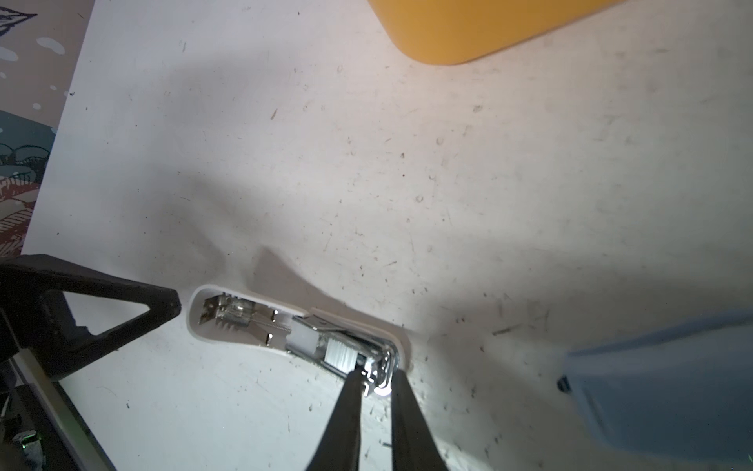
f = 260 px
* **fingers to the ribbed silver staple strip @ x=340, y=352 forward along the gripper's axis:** 2.5 centimetres
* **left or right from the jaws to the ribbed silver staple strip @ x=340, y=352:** Left
